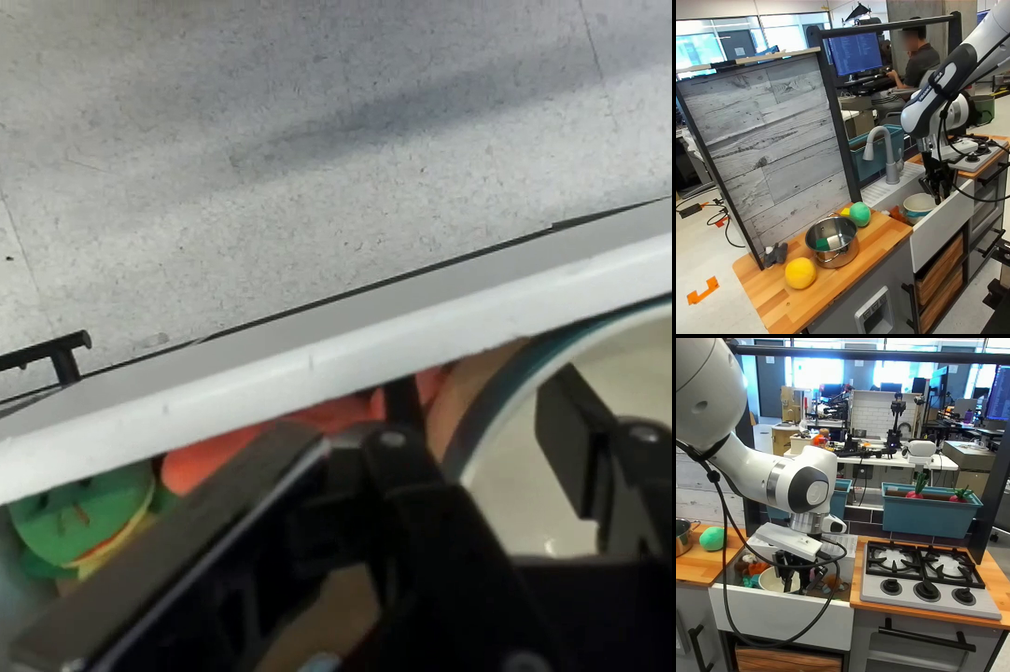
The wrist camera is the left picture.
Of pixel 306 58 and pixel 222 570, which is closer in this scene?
pixel 222 570

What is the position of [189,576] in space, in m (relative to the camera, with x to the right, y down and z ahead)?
(-0.019, 0.032, 0.091)

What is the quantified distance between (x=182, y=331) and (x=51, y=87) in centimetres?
28.1

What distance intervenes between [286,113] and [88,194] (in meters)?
0.22

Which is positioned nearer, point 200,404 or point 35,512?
point 200,404

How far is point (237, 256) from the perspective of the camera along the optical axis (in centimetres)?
72.8

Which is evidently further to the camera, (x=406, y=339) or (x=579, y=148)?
(x=579, y=148)

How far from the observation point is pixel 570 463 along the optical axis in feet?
0.47

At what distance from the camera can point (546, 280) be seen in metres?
0.15

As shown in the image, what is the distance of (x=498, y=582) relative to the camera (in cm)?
8.4

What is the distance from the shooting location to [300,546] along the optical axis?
0.11 metres

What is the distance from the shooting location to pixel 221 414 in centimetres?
14.9

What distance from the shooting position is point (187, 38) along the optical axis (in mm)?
711

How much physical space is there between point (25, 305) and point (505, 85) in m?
0.55

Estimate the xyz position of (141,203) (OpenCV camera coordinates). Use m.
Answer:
(-0.201, -0.139, 0.726)

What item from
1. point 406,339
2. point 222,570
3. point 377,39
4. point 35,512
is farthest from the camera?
point 377,39

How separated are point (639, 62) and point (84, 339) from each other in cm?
61.1

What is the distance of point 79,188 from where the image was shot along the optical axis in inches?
28.60

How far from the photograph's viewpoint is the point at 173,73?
714 mm

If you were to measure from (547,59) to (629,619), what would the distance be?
72.2cm

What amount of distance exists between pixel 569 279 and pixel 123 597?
10.7 centimetres

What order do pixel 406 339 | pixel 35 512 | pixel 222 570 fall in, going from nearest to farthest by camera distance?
pixel 222 570
pixel 406 339
pixel 35 512

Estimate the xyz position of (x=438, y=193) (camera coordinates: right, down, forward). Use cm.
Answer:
(10.8, -15.1, 71.7)
